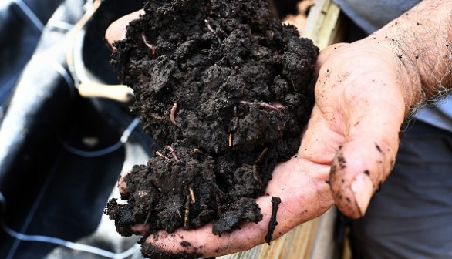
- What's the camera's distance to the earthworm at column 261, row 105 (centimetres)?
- 28.4 cm
